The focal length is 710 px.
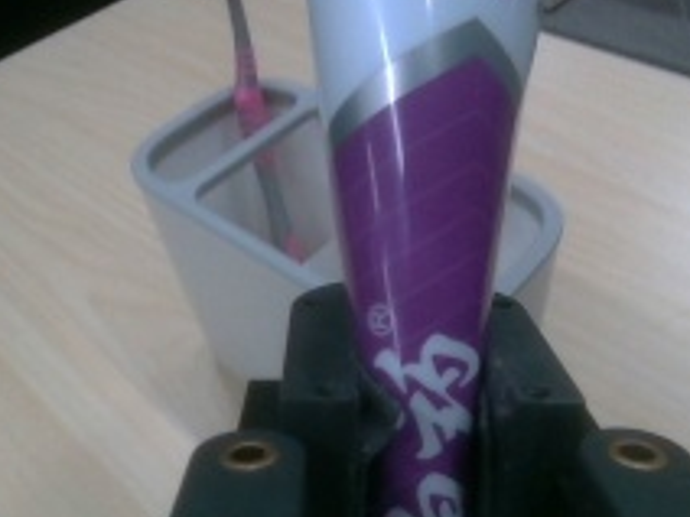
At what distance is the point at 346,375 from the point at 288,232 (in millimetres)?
226

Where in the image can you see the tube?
(418,212)

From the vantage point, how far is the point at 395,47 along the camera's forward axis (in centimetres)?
7.9

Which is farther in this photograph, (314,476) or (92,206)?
(92,206)

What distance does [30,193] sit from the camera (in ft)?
1.440

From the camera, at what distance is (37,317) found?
0.364 meters

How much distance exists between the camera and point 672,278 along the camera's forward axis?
1.128 feet

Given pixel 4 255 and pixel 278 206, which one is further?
pixel 4 255

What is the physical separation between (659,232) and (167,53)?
0.375 m

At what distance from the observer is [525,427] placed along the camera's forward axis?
7.2 centimetres

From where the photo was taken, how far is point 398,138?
7.8 centimetres

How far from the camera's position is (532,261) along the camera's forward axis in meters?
0.206

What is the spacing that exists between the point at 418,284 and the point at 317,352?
0.045 ft

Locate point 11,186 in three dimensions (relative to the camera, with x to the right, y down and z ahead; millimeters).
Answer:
(-211, -45, 446)

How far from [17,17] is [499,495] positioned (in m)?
0.723

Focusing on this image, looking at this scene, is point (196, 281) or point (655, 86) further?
point (655, 86)

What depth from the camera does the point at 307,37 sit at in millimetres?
543

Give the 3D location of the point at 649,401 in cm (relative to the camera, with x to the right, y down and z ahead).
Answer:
(12.9, 6.1, 29.8)
